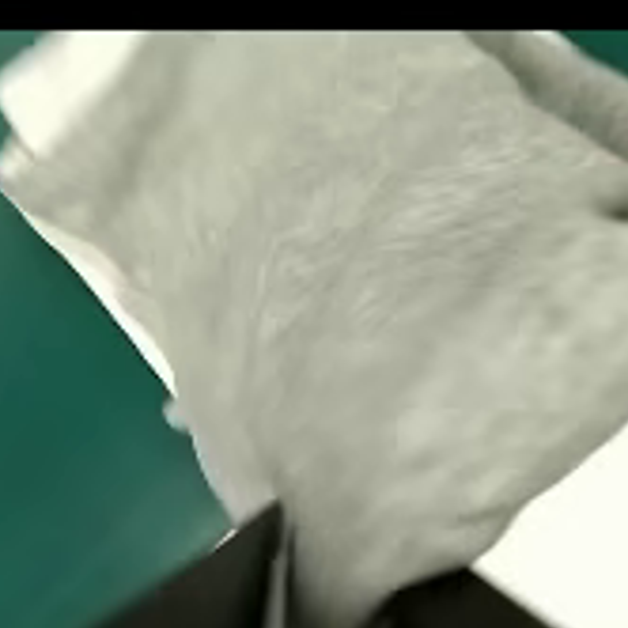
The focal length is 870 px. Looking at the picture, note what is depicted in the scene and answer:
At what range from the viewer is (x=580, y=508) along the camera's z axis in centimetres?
35.5

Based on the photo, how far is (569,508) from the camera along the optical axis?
355 millimetres

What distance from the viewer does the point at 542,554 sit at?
35.7 centimetres

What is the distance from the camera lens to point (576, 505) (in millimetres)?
355
